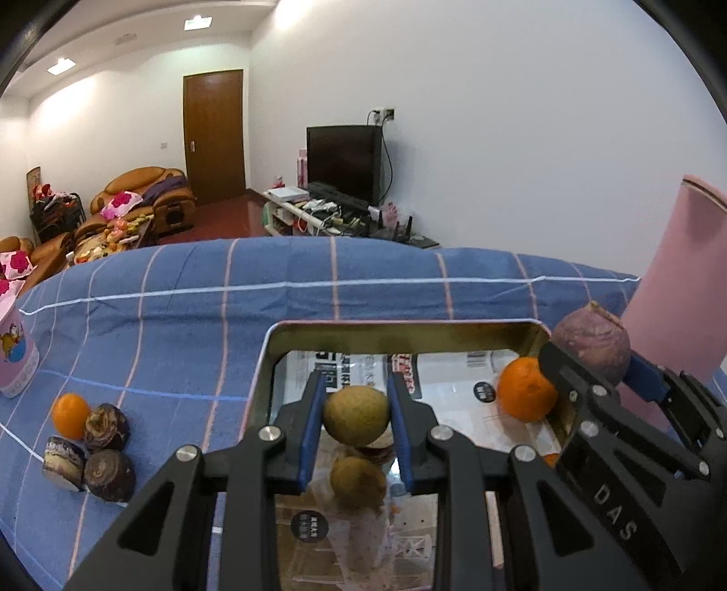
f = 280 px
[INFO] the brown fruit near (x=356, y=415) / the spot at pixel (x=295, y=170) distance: 269.4 centimeters.
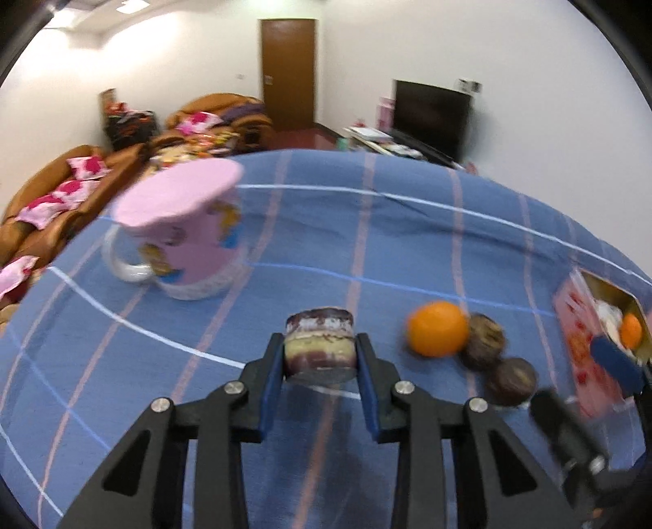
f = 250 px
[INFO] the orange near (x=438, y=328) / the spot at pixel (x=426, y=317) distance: 1.1 centimeters.
